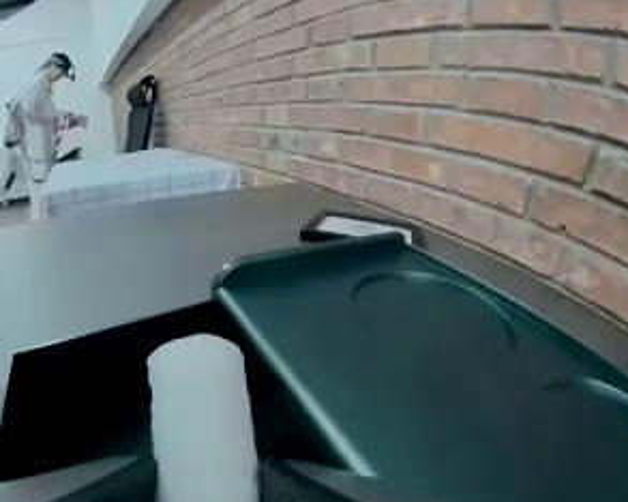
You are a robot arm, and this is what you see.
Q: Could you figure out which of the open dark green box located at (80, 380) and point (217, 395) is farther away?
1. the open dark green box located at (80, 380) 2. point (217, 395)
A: 1
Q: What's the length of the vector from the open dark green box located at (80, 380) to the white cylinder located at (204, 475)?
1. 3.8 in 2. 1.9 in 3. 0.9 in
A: 1
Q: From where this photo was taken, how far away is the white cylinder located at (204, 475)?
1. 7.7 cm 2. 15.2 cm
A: 1
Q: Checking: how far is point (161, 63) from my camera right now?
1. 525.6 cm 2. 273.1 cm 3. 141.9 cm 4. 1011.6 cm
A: 3
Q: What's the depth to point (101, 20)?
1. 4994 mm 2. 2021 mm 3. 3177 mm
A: 2
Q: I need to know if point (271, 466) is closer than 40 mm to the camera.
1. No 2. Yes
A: 1
